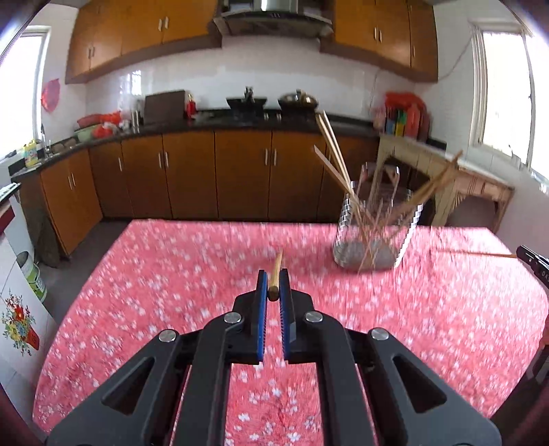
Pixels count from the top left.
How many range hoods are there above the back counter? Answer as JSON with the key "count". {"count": 1}
Find out if point (x=203, y=87) is farther than 0.7 metres from the camera Yep.
Checking: how far is the red floral tablecloth at pixel (x=172, y=274) from my camera right now? 0.30 metres.
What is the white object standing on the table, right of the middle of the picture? It is a white holder or basket with wooden utensils standing in it.
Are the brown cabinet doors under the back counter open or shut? The brown cabinet doors under the back counter are shut.
